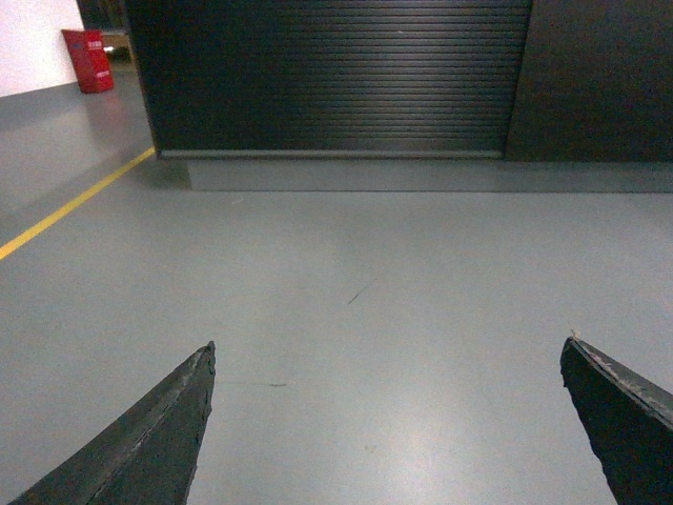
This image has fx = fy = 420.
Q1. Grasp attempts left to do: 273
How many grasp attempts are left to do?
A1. 273 grasp attempts

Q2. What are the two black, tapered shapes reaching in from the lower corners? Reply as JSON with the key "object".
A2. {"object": "gripper fingers"}

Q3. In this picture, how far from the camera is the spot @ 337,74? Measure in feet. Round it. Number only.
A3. 5

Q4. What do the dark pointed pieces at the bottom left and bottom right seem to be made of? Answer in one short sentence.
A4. They seem to be made of black textured plastic.

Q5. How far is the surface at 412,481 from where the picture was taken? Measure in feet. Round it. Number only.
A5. 2

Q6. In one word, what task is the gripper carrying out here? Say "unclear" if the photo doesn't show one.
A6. Unclear

